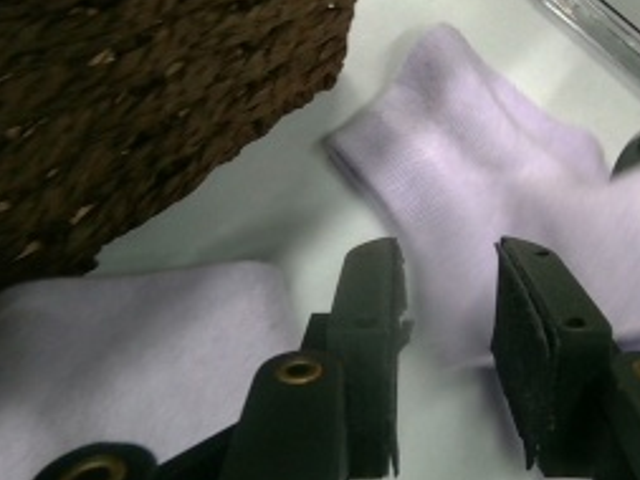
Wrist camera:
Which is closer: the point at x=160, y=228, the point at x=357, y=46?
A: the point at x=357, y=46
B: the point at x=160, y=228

B: the point at x=160, y=228

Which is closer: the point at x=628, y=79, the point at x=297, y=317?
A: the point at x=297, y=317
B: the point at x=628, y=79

A: the point at x=297, y=317

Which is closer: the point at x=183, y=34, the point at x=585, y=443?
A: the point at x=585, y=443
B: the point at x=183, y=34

A: the point at x=585, y=443

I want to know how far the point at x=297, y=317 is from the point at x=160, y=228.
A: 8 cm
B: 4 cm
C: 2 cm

B: 4 cm

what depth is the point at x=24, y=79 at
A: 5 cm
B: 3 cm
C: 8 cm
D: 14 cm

C: 8 cm

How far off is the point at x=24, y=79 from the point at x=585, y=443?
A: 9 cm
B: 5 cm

A: 9 cm

